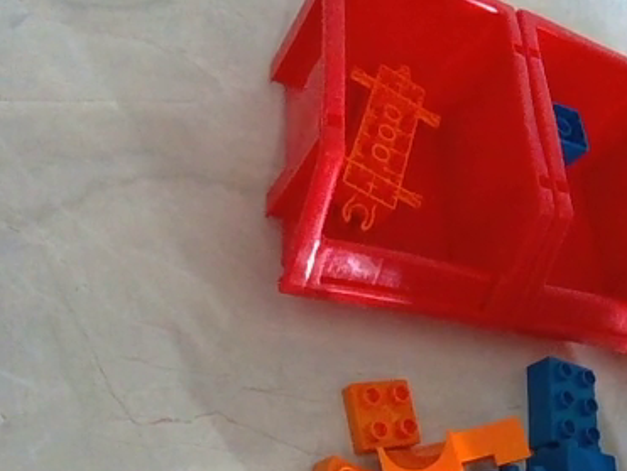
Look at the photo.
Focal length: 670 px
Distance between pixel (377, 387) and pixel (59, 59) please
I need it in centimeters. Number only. 22.0
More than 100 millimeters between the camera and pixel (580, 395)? yes
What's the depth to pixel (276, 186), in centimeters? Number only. 33.0
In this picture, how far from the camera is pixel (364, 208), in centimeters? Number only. 34.0
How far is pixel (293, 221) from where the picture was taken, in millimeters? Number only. 324
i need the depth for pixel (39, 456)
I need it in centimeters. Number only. 24.6
